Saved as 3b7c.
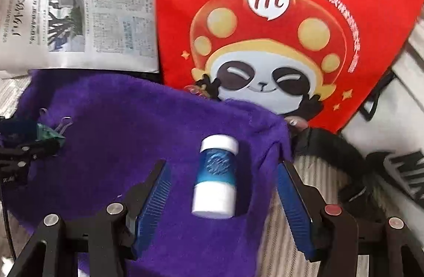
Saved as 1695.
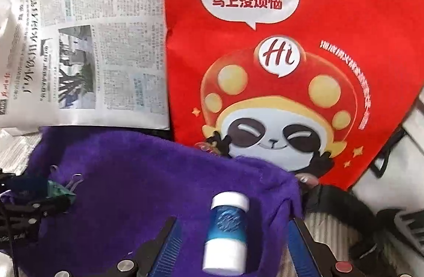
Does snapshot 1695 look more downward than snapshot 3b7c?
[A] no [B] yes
A
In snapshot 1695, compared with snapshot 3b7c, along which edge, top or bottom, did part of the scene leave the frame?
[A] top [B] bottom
B
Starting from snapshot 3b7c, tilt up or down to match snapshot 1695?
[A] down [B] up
B
